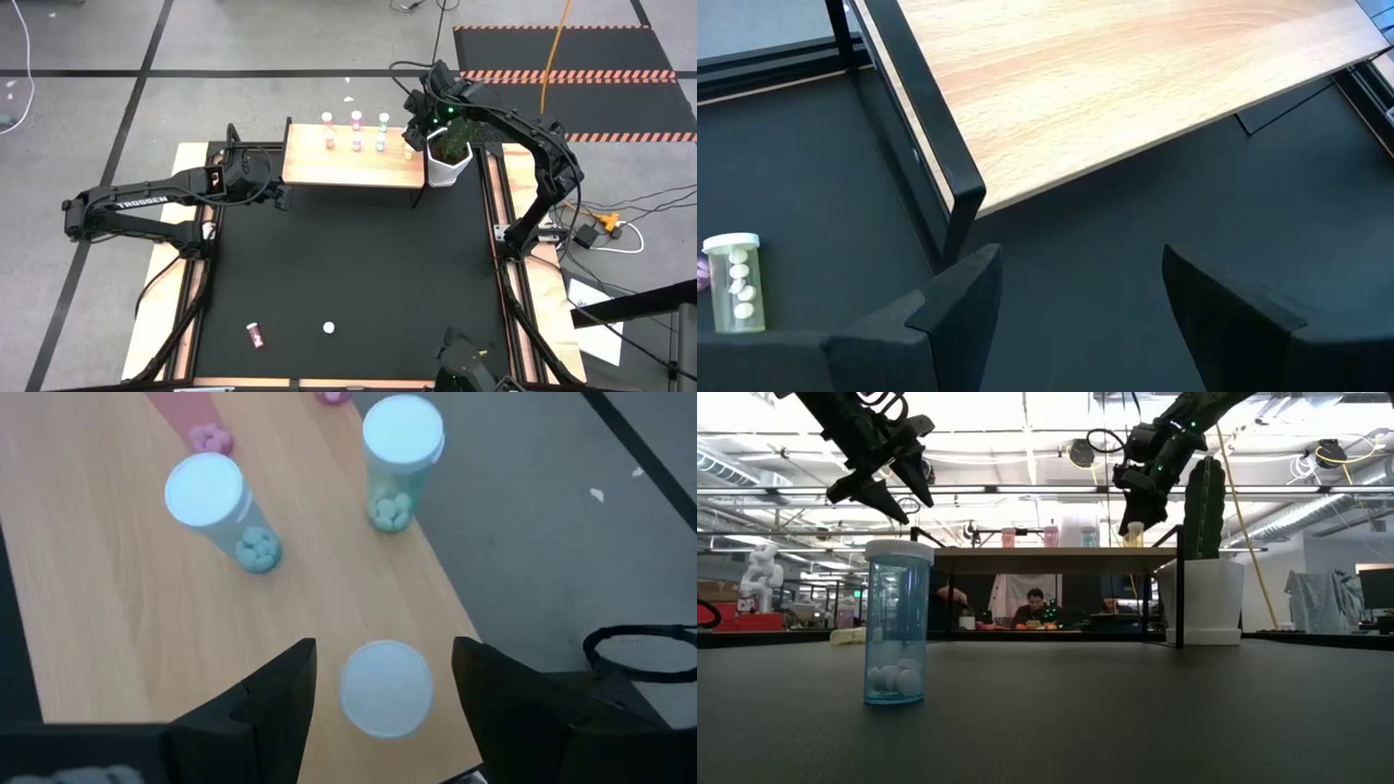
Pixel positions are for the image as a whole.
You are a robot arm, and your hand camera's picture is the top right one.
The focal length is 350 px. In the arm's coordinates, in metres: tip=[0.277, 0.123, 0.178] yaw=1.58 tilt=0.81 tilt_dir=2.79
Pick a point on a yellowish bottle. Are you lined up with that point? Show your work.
Yellowish bottle: pixel (736, 279)
Where the gripper would land if lowered vertically: (981, 312)
Gap right in the image: about -0.156 m
Gap up in the image: about 0.013 m
Image right, in the arm's axes = (cos(yaw), sin(yaw)) = (cos(1.58), sin(1.58)) = (-0.009, 1.000)
Image up, in the arm's axes = (-sin(yaw), cos(yaw)) = (-1.000, -0.009)
Move = gap right * image right + gap up * image up = -0.156 * (-0.009, 1.000) + 0.013 * (-1.000, -0.009) = (-0.012, -0.156) m
Goal = tip + move = (0.277, 0.123) + (-0.012, -0.156) = (0.265, -0.033) m
Distance to move = sqrt((-0.012)^2 + (-0.156)^2) = 0.156 m
Lined up (within 0.02 m)? 0.156 >= 0.02, so no
